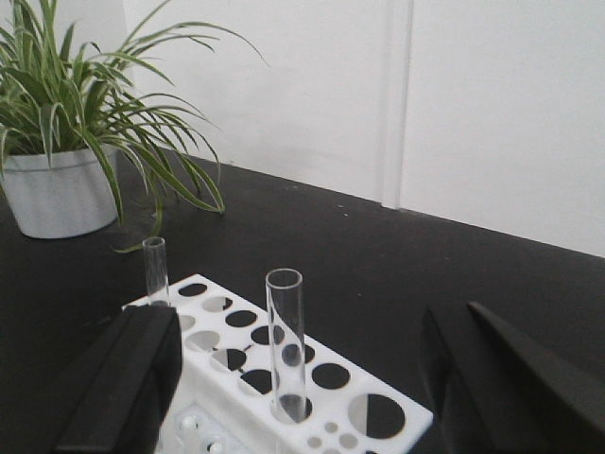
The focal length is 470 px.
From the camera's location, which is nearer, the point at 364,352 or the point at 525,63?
the point at 364,352

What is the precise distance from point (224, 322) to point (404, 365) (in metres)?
0.19

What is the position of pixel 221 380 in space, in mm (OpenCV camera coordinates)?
(-48, 101, 278)

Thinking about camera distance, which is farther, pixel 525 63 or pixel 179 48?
pixel 179 48

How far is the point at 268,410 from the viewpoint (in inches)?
10.12

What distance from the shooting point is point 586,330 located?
18.72 inches

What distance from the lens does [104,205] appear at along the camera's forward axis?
685mm

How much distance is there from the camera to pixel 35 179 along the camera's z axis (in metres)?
0.62

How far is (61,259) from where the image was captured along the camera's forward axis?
640 mm

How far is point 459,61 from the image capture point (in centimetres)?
66.2

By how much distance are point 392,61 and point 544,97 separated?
0.23 metres

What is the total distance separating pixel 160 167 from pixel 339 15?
1.243 feet

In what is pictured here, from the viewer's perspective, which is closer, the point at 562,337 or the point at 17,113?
the point at 562,337

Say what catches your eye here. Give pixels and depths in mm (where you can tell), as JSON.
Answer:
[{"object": "white pot", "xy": [57, 194], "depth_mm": 643}, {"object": "potted plant", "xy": [84, 104]}]

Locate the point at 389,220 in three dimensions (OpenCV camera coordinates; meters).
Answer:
(0.140, 0.017, 0.750)

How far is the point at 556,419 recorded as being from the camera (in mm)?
70

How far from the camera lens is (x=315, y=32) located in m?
0.80

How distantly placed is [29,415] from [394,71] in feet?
2.38
